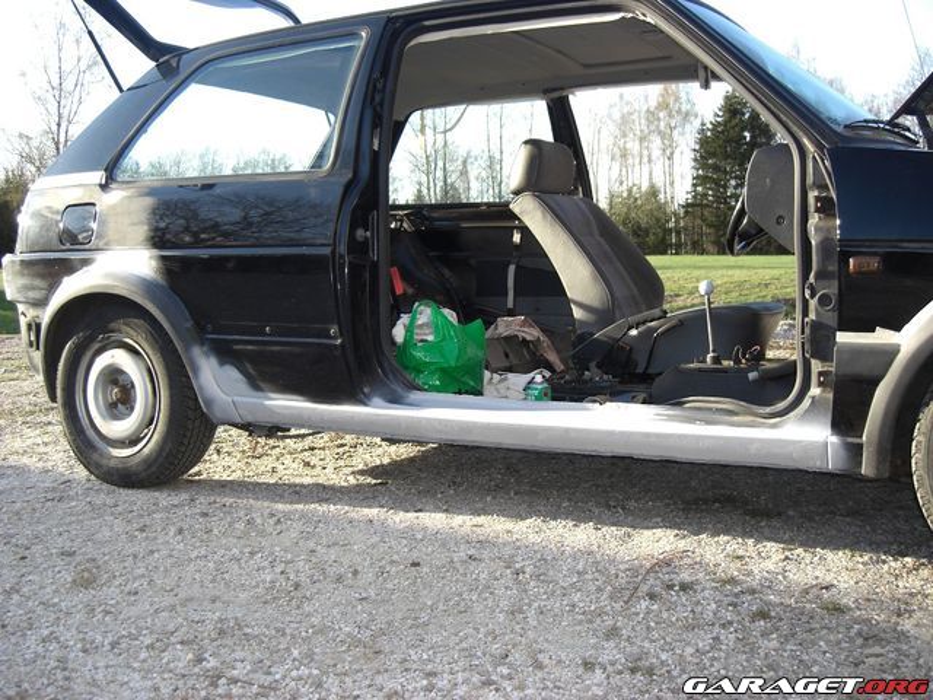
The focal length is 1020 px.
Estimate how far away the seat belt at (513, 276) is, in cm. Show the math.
Endpoints: (517, 227), (509, 316)
True size ~ 34.7 cm
Size in pixels = sqrt((517 - 509)**2 + (316 - 227)**2) = 89 px
Depth = focal length * true size / size in pixels = 1020 * 34.7 / 89 = 397.7 cm
